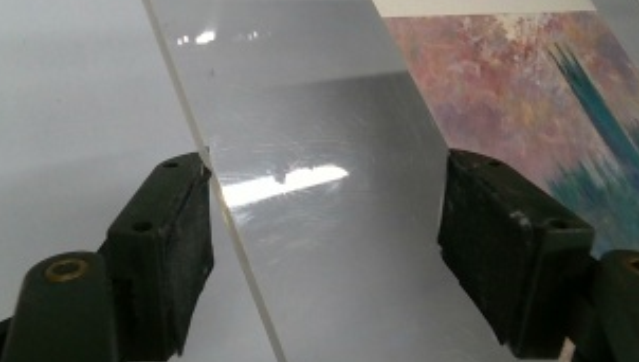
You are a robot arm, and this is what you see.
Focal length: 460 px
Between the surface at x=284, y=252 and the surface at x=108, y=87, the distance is 7.7 cm.
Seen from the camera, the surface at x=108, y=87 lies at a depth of 14.2 cm.
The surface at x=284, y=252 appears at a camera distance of 15.3 cm.
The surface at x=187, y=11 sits 16.5 cm from the camera.
